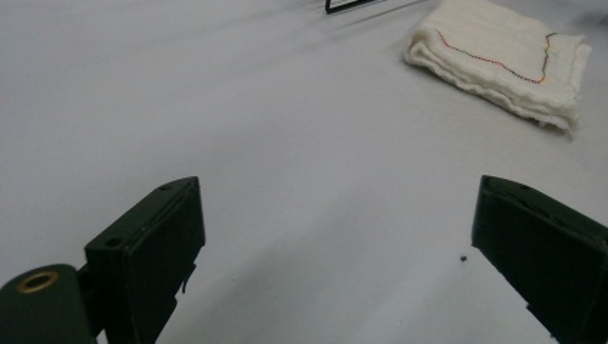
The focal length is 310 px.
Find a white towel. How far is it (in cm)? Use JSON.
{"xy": [491, 49], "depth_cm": 25.7}
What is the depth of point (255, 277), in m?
0.133
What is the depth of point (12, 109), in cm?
17.3
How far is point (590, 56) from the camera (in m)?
0.311
